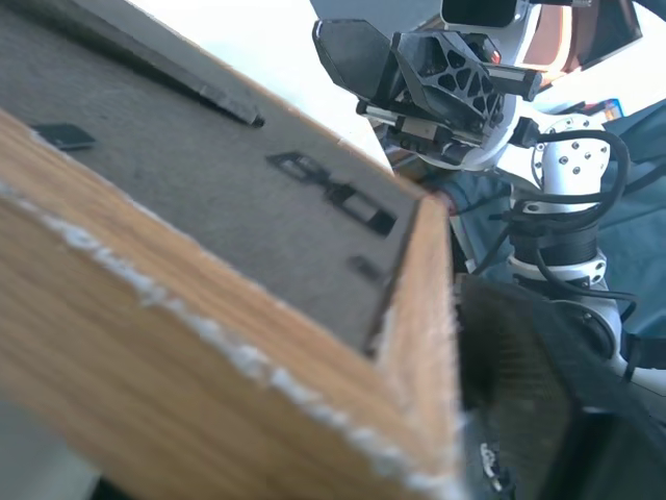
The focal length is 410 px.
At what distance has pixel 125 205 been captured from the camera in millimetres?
57

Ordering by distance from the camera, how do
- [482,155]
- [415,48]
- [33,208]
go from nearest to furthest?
[33,208], [415,48], [482,155]

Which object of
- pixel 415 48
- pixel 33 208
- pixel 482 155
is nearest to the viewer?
pixel 33 208

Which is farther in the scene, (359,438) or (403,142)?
(403,142)

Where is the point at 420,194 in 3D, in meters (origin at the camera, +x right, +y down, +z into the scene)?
(0.028, -0.018, 0.131)

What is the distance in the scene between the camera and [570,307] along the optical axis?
29.5 cm

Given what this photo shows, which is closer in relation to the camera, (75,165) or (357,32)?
(75,165)

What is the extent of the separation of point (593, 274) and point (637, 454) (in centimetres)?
26.6

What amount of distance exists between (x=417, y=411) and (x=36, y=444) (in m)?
0.063

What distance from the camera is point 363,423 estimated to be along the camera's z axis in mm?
47

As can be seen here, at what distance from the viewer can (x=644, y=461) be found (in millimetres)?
63

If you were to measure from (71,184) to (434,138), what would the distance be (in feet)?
0.580

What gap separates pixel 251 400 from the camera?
0.048 m

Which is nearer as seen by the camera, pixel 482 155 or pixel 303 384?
pixel 303 384

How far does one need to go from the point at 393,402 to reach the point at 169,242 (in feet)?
0.116

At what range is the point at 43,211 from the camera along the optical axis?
4.6cm

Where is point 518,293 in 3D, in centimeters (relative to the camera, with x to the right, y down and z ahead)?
(3.6, 0.8, 8.0)

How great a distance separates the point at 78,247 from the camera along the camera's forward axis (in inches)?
1.80

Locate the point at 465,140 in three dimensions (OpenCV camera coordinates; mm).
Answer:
(65, -55, 200)

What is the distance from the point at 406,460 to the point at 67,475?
0.192ft

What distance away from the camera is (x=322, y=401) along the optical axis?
0.047 metres

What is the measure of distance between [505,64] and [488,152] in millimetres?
62

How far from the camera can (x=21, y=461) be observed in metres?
0.066
